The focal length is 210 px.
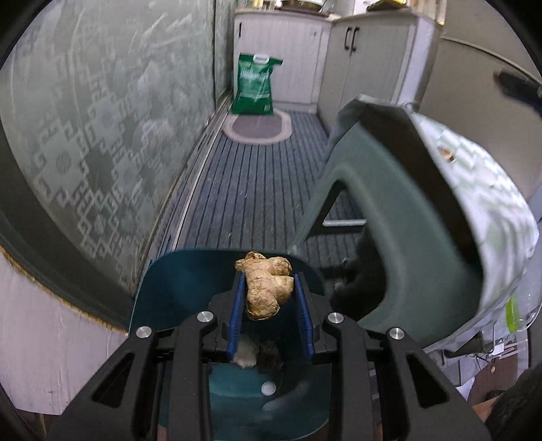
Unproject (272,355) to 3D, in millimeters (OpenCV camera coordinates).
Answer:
(8, 282, 387)

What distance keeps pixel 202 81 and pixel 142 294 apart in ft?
2.480

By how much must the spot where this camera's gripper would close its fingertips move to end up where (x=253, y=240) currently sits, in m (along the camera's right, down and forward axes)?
(-0.045, 0.010, 0.482)

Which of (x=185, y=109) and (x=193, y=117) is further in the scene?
(x=193, y=117)

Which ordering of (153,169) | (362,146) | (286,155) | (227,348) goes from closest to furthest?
(227,348) → (362,146) → (153,169) → (286,155)

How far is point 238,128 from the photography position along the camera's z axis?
105.2cm

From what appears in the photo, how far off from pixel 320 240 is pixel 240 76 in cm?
107.8

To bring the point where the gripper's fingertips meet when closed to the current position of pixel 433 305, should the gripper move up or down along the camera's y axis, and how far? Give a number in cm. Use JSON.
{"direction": "down", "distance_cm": 2.0}

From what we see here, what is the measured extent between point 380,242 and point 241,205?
0.566 metres

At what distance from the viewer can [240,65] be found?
0.988m

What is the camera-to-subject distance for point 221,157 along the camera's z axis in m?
0.865

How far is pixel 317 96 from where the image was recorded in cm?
121.5

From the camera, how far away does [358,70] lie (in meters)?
0.626

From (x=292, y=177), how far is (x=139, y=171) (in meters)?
0.586

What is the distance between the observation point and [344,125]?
0.763 ft

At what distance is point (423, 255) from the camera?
0.118 meters

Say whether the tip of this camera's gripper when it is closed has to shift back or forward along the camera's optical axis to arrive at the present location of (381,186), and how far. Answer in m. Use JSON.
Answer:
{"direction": "forward", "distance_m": 0.040}

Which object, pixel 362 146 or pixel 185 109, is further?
pixel 185 109

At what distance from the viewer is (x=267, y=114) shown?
119.2 cm

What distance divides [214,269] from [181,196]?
380 mm

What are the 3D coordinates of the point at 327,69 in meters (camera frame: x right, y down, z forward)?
(0.360, -0.953, 0.984)

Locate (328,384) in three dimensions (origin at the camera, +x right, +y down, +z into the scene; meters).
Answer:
(0.068, 0.182, 0.179)

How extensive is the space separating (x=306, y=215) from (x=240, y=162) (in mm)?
577

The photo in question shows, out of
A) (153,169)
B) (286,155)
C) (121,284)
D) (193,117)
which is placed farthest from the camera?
(286,155)

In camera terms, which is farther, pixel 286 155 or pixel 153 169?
pixel 286 155

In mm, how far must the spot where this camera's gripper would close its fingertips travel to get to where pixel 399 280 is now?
106

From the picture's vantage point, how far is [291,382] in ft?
1.018
